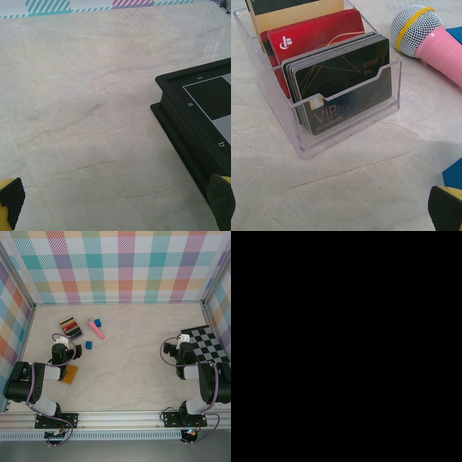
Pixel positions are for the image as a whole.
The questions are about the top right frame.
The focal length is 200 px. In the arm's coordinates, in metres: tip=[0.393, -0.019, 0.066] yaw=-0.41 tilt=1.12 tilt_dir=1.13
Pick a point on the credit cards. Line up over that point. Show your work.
Credit cards: pixel (337, 85)
Spot straight below the gripper: (325, 221)
Gap right in the image ~ 0.006 m
Gap up in the image ~ 0.083 m
Image right, in the arm's axes = (cos(yaw), sin(yaw)) = (cos(-0.41), sin(-0.41)) = (0.917, -0.399)
Image up, in the arm's axes = (-sin(yaw), cos(yaw)) = (0.399, 0.917)
Move = gap right * image right + gap up * image up = 0.006 * (0.917, -0.399) + 0.083 * (0.399, 0.917) = (0.039, 0.074) m
Target = tip + move = (0.393, -0.019) + (0.039, 0.074) = (0.432, 0.055) m
Distance to move = sqrt(0.039**2 + 0.074**2) = 0.084 m
Lined up already (within 0.02 m)? 0.084 >= 0.02, so no
